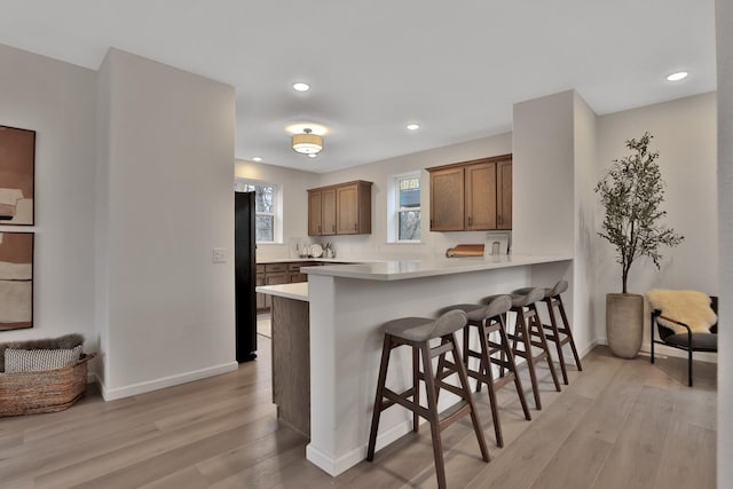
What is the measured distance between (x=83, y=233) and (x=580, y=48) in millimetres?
4184

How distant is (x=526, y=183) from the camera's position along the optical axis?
12.5ft

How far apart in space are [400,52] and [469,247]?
119 inches

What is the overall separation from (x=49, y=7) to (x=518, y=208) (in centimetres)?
407

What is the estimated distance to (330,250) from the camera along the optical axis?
7395 millimetres

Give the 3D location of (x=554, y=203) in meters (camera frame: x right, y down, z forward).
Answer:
(1.85, -0.41, 3.58)

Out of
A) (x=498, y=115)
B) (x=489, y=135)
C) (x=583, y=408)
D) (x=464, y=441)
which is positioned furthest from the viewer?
(x=489, y=135)

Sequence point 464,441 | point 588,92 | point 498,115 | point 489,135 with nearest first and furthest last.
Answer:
point 464,441 → point 588,92 → point 498,115 → point 489,135

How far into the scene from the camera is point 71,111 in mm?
2947

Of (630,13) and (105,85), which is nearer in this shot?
(630,13)

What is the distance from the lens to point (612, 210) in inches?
142

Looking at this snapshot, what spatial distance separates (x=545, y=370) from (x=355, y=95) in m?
3.18

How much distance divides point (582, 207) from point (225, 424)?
368cm

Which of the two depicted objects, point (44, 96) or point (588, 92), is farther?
point (588, 92)

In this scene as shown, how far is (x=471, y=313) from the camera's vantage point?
2270mm

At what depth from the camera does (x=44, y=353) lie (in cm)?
256

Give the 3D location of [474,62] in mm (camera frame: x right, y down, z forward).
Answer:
(884, -1488, 2969)

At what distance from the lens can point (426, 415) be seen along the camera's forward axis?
174 cm

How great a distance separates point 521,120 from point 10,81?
4.41 meters

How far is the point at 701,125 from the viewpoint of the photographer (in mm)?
3539

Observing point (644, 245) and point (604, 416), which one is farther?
point (644, 245)

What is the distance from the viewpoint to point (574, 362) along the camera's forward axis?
11.4ft

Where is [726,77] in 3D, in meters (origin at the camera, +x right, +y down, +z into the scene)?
(0.52, -0.24, 0.52)
